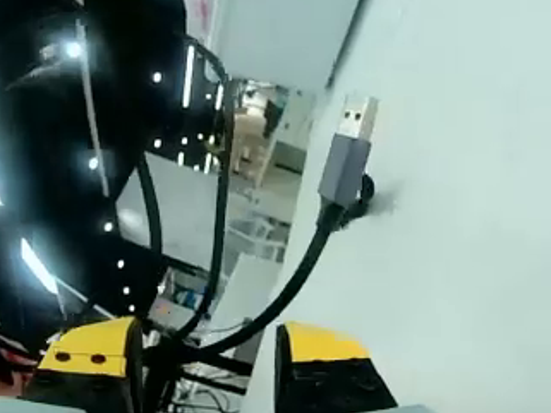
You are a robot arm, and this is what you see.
**Give me the depth of pixel column 285, row 31.**
About 66.5 centimetres

**Give me the depth of pixel column 364, row 288.**
About 26.4 centimetres

**Give me the depth of pixel column 448, row 256.**
About 17.0 centimetres

**Give me the depth of pixel column 133, row 4.**
About 350.4 centimetres

**Give me the depth of pixel column 69, row 143.**
About 350.8 centimetres

